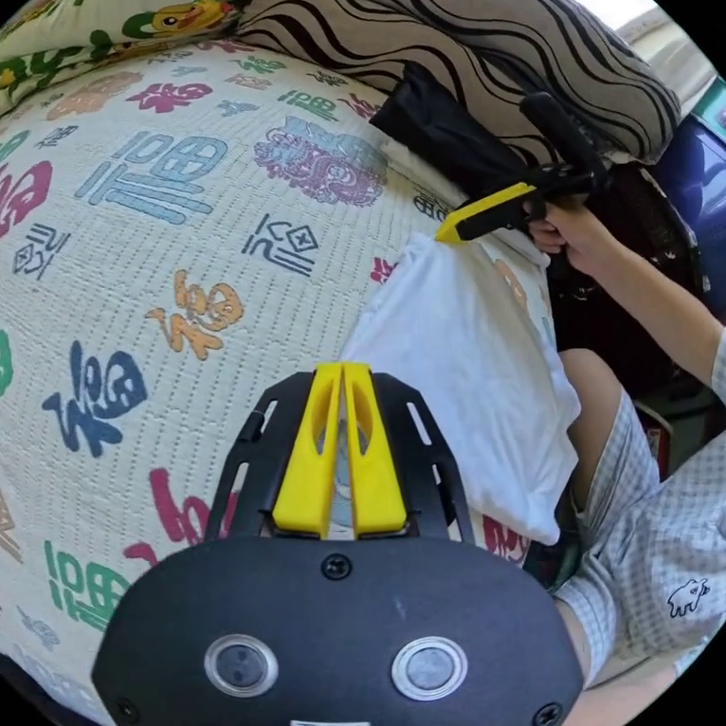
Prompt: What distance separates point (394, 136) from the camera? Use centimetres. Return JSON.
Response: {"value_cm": 26.5}

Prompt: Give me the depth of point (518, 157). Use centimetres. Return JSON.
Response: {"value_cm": 36.4}

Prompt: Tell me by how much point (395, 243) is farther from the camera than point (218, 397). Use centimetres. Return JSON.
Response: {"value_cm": 10.7}

